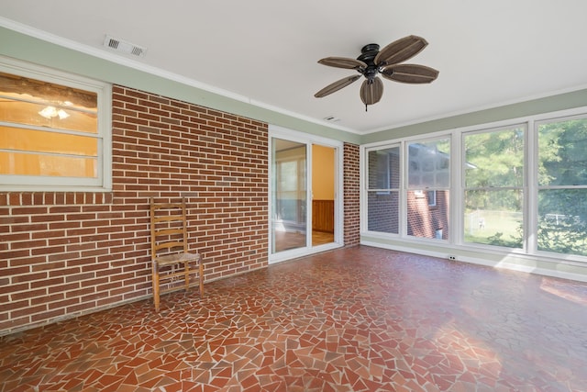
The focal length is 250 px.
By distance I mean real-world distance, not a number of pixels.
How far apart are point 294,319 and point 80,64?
3.16m

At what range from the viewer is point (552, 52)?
248 cm

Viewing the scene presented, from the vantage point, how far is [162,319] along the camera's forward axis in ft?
7.54

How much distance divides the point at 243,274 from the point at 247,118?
2.31 metres

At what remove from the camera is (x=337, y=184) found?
538cm

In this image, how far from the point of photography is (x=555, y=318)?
2.29m

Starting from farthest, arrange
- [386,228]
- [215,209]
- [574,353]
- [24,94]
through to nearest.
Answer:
[386,228] > [215,209] > [24,94] > [574,353]

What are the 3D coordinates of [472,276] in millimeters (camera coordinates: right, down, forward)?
(2502, 1126, 3441)

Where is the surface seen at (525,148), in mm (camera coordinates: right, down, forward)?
(3482, -717, 3709)

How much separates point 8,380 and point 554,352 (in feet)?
12.2

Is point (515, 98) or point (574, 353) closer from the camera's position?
point (574, 353)

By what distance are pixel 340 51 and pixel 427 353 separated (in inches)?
107

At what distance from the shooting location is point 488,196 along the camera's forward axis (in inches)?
161

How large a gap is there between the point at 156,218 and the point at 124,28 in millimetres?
1830

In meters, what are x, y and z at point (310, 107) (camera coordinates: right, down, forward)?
(0.28, -1.46, 4.08)

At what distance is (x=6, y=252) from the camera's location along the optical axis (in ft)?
6.81

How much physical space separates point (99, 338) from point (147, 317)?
0.39m

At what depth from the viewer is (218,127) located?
134 inches

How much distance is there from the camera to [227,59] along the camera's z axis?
8.63ft

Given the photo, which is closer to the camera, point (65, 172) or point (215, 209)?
point (65, 172)

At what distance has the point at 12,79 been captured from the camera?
7.12 ft

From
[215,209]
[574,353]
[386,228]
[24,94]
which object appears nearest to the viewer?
[574,353]

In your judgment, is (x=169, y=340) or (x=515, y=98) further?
(x=515, y=98)
